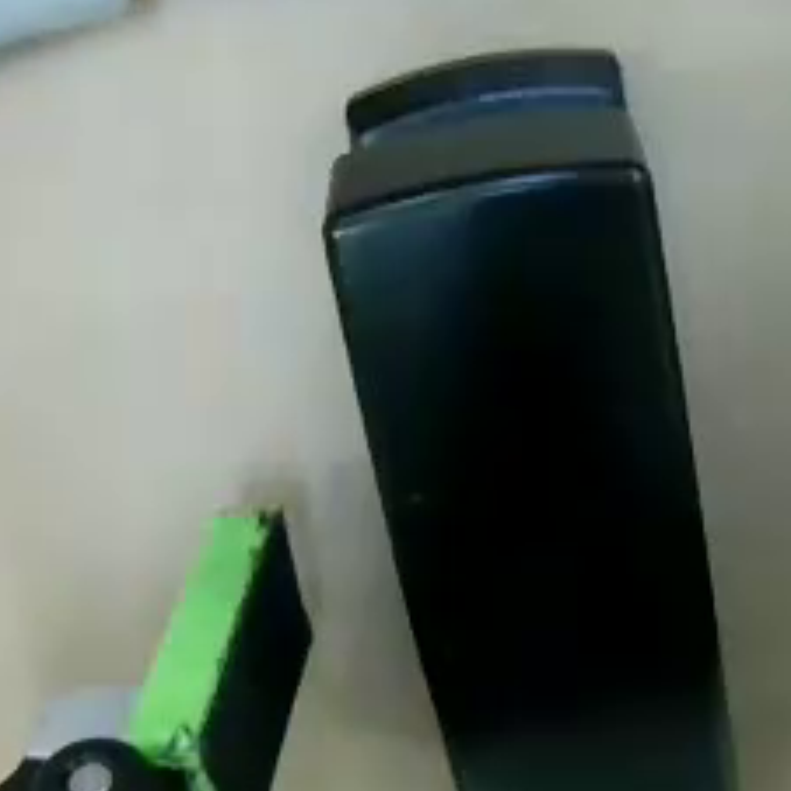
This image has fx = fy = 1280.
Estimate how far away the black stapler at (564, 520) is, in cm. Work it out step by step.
Physical size ~ 2.8 cm
Opposite edges: (394, 547), (698, 499)
Apparent size = sqrt((698 - 394)**2 + (547 - 499)**2) = 308 px
Depth = focal length * physical size / apparent size = 1280 * 2.8 / 308 = 11.6 cm
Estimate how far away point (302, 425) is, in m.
0.15
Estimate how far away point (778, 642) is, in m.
0.16
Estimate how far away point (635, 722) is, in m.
0.12
